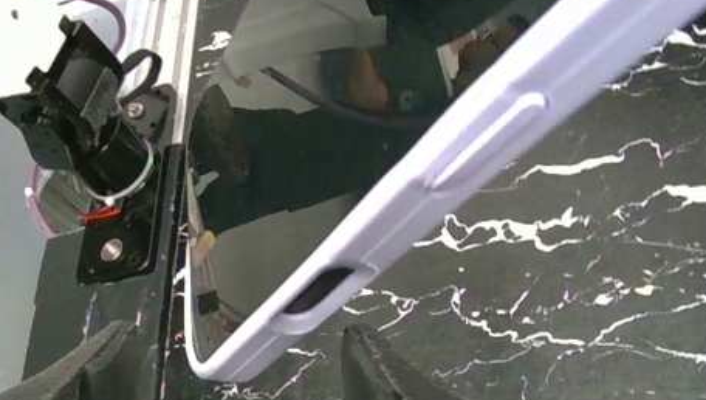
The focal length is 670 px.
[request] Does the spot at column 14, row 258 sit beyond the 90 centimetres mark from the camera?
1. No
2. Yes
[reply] 1
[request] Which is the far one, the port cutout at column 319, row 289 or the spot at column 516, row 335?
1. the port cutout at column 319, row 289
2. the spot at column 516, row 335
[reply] 2
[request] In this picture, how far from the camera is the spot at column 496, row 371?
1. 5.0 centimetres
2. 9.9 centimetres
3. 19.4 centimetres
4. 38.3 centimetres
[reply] 4
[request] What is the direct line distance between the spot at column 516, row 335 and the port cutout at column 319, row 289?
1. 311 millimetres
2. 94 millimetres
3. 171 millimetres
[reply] 1
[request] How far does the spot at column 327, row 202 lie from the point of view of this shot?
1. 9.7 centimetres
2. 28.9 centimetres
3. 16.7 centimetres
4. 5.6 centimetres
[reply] 1
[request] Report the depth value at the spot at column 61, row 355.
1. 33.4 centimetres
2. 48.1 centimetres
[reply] 2
